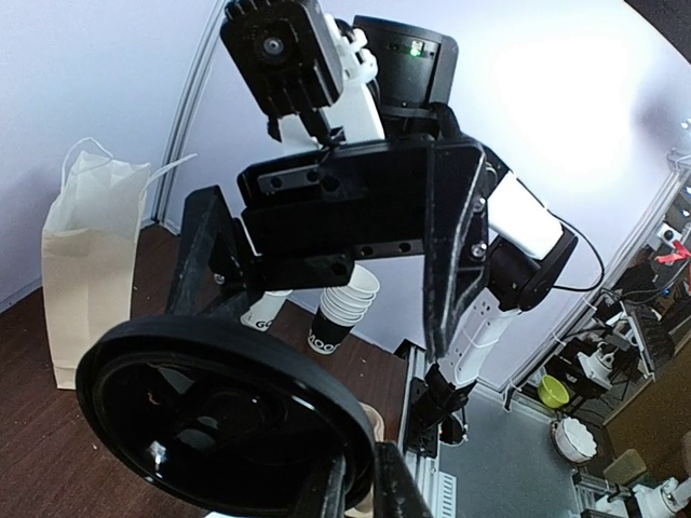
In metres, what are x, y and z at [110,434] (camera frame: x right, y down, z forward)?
(-0.073, 0.049, 0.084)

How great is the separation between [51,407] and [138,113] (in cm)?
55.1

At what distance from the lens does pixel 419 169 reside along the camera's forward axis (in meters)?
0.145

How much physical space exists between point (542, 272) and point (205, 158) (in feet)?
2.427

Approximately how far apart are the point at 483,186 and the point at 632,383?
3997 millimetres

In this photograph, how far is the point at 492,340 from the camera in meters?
0.508

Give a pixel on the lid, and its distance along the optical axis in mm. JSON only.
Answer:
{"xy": [216, 422], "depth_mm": 94}

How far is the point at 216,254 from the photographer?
0.553ft

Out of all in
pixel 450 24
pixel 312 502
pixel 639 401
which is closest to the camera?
pixel 312 502

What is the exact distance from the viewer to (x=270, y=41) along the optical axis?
0.363ft

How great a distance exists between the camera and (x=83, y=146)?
19.27 inches

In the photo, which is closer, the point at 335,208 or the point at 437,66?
the point at 335,208

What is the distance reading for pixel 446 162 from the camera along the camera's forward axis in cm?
12.7

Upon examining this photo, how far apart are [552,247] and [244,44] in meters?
0.401

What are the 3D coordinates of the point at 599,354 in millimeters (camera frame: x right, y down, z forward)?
(975, 339, 1198)

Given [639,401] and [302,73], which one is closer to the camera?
[302,73]

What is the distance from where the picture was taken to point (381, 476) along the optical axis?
7.3 cm

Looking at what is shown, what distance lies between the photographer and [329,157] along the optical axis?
0.152 m
